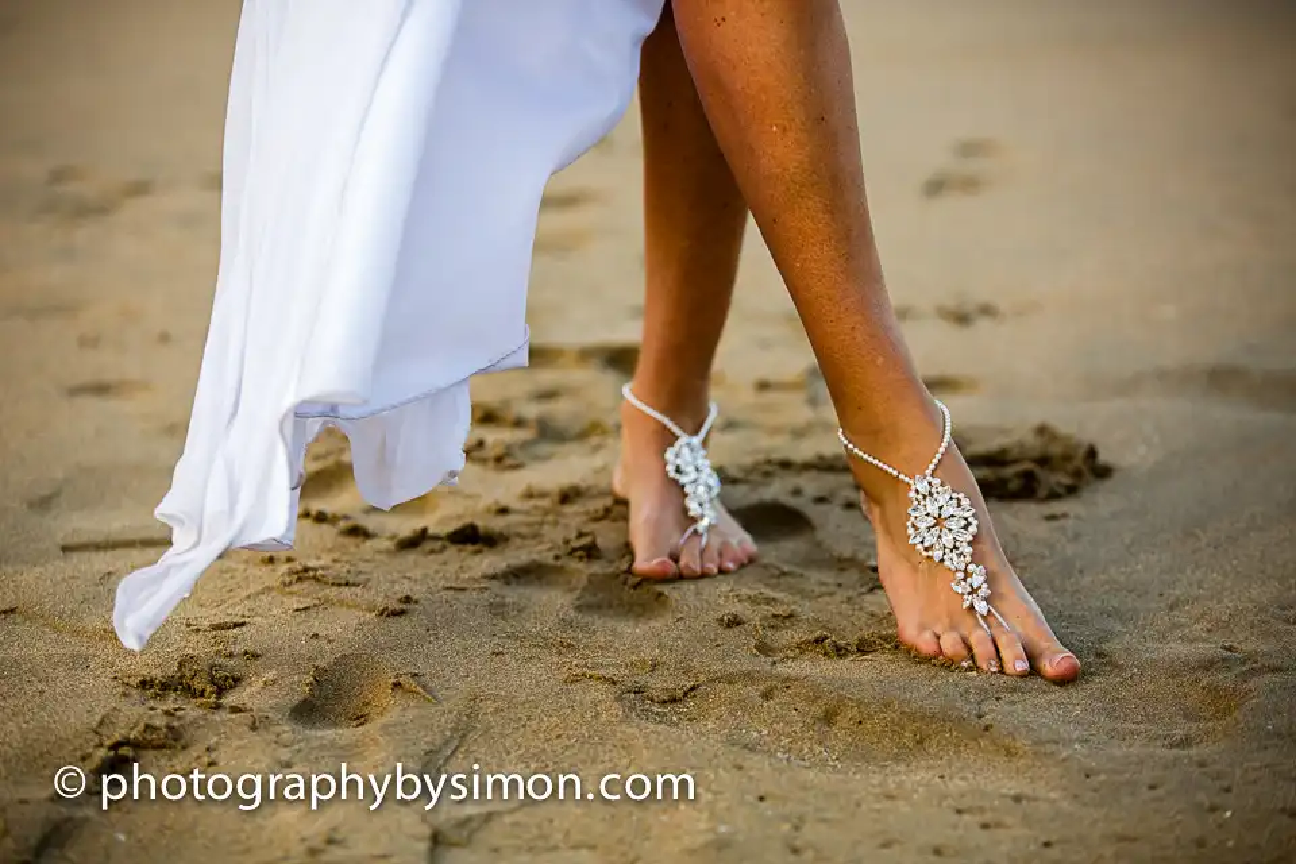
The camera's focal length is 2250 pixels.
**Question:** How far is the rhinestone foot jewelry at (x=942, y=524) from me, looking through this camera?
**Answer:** Roughly 1.457 m

